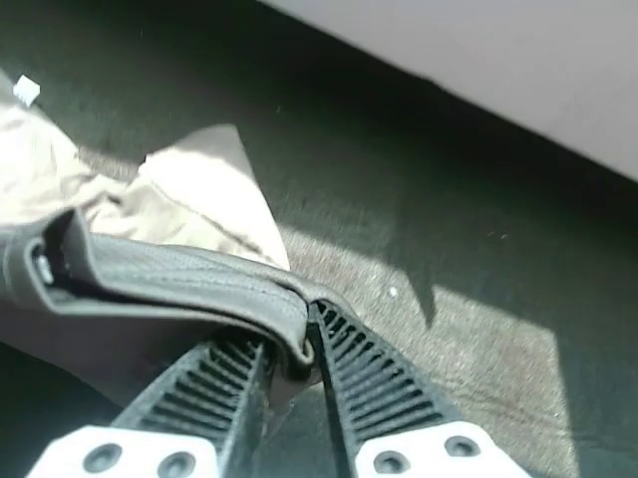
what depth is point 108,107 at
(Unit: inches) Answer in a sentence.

Point 108,107 appears at a camera distance of 13.3 inches.

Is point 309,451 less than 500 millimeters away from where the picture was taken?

Yep.

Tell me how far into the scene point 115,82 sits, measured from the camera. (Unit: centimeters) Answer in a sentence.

The range from the camera to point 115,82 is 34.5 centimeters.

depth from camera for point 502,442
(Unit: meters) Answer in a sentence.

The z-distance from the camera to point 502,442 is 0.344 meters.

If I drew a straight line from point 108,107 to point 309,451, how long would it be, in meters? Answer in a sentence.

The distance of point 108,107 from point 309,451 is about 0.286 meters.

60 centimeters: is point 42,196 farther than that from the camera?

Nope.

